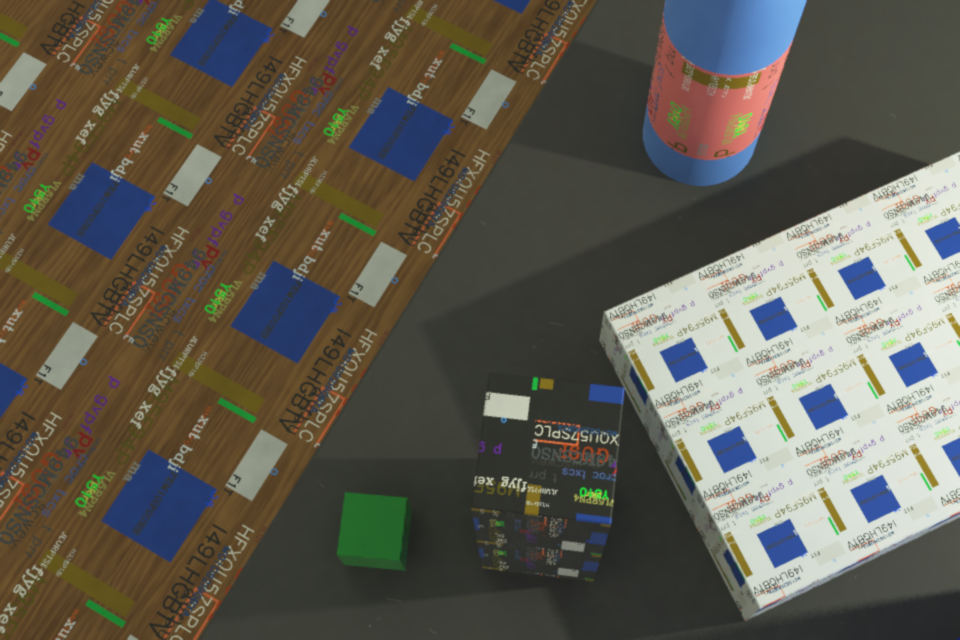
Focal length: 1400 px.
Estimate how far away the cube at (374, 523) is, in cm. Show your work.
True size ≈ 4.2 cm
Endpoints: (371, 566), (377, 495)
Size in pixels = √((377 - 371)² + (566 - 495)²) = 71 px
Depth = focal length · true size / size in pixels = 1400 · 4.2 / 71 = 82.8 cm
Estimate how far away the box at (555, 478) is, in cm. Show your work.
True size ≈ 6.7 cm
Endpoints: (476, 469), (614, 485)
Size in pixels = √((614 - 476)² + (485 - 469)²) = 139 px
Depth = focal length · true size / size in pixels = 1400 · 6.7 / 139 = 67.5 cm
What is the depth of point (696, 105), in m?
0.830
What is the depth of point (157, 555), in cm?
152.7
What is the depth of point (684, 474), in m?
0.823
